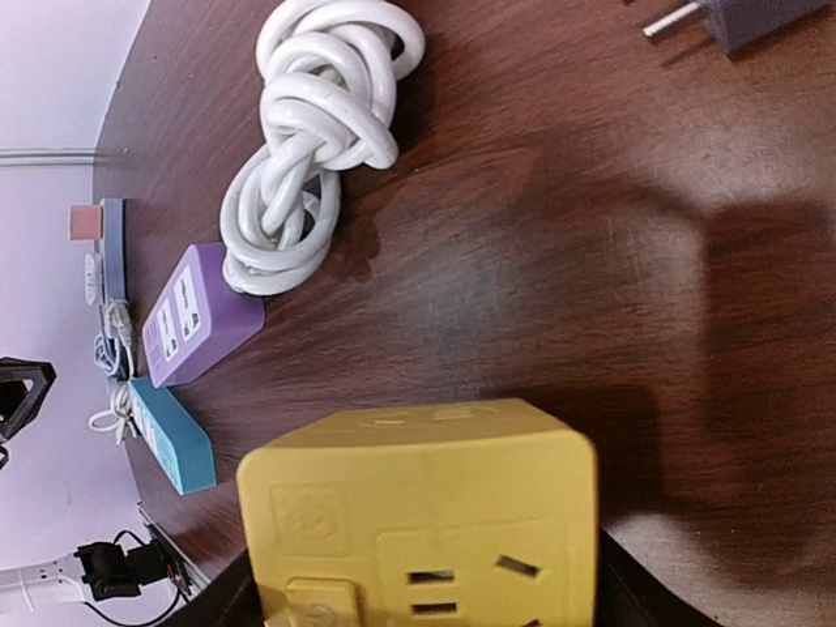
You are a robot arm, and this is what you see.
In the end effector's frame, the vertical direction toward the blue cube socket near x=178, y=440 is down.
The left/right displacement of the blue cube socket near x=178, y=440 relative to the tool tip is 18.7 cm left.
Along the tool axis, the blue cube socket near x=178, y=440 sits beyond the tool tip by 16.1 cm.
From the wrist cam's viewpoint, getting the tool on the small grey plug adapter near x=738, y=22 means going up.
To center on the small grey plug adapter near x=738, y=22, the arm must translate right.
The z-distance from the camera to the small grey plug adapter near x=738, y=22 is 6.0 cm.
